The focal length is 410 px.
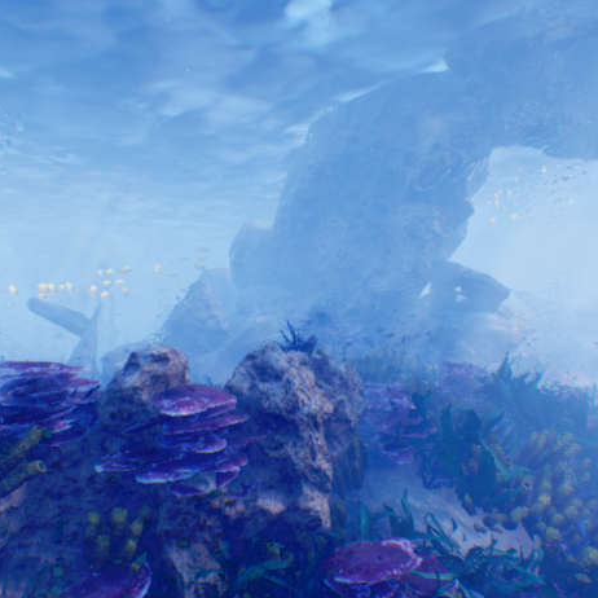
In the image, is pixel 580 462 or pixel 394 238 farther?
pixel 394 238

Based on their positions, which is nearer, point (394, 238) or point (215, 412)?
point (215, 412)

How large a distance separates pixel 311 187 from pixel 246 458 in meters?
16.3

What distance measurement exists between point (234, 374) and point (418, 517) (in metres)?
3.27

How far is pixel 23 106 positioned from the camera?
1711cm

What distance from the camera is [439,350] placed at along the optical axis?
1665 centimetres

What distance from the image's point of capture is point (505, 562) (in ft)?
16.2

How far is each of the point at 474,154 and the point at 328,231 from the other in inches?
275

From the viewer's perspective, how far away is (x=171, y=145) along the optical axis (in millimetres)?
22310

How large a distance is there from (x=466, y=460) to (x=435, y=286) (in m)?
13.1

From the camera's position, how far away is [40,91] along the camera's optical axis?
52.3ft

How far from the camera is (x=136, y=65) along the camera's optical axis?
14.6 metres

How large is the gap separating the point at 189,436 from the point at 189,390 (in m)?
0.54

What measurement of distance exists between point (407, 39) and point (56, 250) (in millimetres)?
42132

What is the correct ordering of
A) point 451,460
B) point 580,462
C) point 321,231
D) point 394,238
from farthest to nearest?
point 321,231, point 394,238, point 580,462, point 451,460

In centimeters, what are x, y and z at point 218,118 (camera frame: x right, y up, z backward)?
(-385, 857, -1930)

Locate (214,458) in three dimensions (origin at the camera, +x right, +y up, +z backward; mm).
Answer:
(-964, -1801, -4702)

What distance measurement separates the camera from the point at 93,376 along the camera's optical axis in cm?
1463

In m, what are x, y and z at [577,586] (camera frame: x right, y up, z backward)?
(2.97, -3.07, -4.60)

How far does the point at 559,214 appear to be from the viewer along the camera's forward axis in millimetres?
50567

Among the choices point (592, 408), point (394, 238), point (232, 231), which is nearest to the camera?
point (592, 408)

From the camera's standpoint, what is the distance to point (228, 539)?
503 cm

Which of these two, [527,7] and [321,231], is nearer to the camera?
[527,7]
